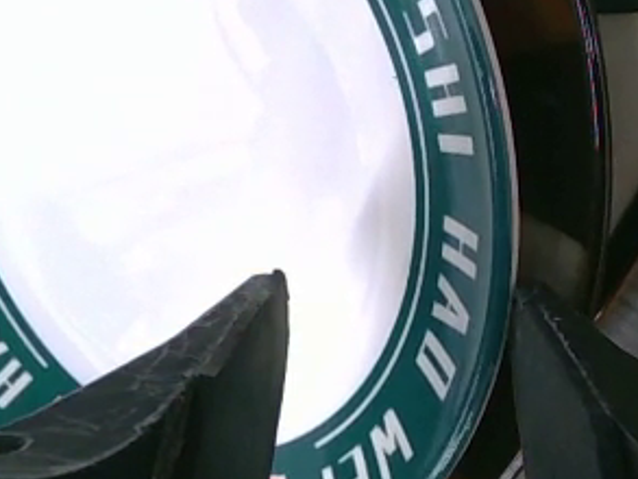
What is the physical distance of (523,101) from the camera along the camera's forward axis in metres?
0.14

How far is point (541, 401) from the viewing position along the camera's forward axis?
114 mm

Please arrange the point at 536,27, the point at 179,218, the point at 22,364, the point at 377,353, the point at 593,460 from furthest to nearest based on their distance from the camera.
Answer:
the point at 22,364, the point at 179,218, the point at 377,353, the point at 536,27, the point at 593,460

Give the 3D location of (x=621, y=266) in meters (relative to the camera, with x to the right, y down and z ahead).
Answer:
(0.055, 0.005, 0.151)

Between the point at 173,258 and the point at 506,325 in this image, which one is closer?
the point at 506,325

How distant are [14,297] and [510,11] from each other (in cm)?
17.0

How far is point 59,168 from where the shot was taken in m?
0.23

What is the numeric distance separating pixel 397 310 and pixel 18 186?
0.12 m

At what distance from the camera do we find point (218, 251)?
20.9 cm

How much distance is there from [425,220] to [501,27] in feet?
0.13

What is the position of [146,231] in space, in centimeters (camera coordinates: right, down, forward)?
(-4.3, -0.2, 22.2)

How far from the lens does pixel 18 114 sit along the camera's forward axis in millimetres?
232

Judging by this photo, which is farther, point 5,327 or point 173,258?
point 5,327

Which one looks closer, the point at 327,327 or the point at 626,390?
the point at 626,390

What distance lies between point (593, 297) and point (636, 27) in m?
0.05

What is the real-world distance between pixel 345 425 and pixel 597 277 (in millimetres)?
70

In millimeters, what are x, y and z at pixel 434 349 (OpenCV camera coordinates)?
(22, 21, 160)

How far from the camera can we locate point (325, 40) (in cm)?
16.8

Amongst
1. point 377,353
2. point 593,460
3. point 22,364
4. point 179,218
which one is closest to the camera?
point 593,460

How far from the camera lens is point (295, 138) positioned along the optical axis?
0.18m

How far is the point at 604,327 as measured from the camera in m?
0.18

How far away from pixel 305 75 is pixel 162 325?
0.09 m

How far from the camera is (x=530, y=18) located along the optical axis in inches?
5.27
